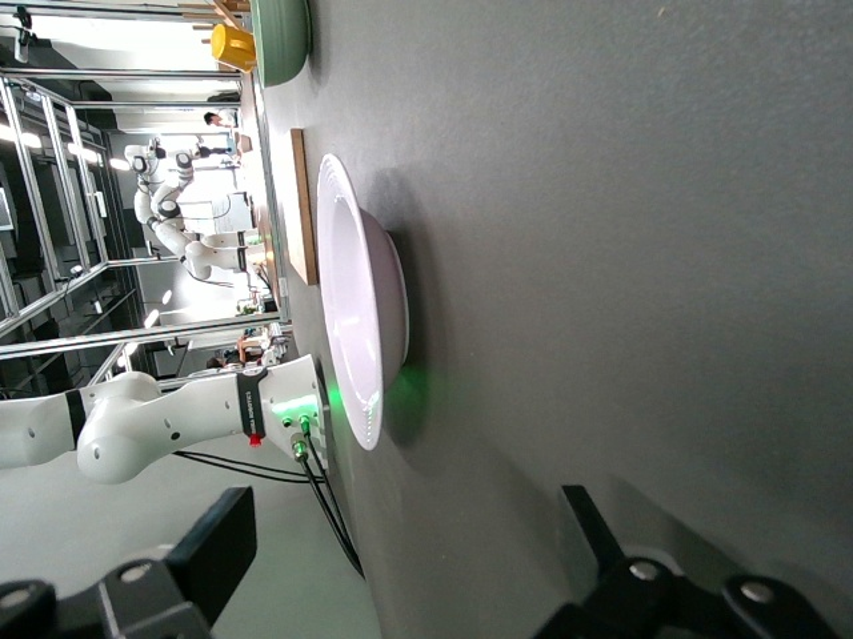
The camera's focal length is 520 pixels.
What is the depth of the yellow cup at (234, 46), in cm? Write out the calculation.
Real size ≈ 6.9 cm
Edge pixels: (228, 65), (240, 29)
Apparent size = √((240 - 228)² + (65 - 29)²) = 38 px
Depth = focal length · real size / apparent size = 520 · 6.9 / 38 = 94.4 cm
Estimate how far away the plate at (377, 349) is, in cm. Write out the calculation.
Real size ≈ 15.5 cm
Edge pixels: (350, 180), (380, 432)
Apparent size = √((380 - 350)² + (432 - 180)²) = 254 px
Depth = focal length · real size / apparent size = 520 · 15.5 / 254 = 31.7 cm
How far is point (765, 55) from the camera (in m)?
0.10
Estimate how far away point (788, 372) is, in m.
0.10
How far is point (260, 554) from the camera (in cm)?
82.1
